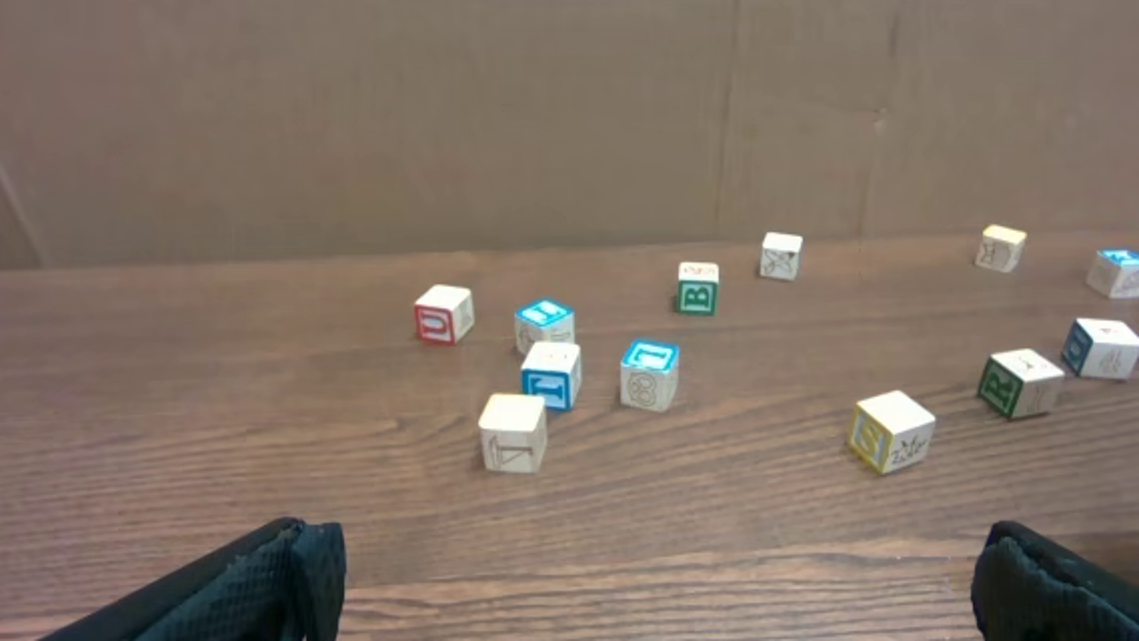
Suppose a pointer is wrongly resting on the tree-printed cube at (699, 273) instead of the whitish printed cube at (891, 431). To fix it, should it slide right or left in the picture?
Right.
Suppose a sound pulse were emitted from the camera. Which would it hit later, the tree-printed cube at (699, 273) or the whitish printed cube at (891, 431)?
The tree-printed cube.
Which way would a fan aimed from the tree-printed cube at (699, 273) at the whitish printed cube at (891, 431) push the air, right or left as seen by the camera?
Right.
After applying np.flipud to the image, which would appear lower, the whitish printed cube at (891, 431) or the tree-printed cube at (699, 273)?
The tree-printed cube.
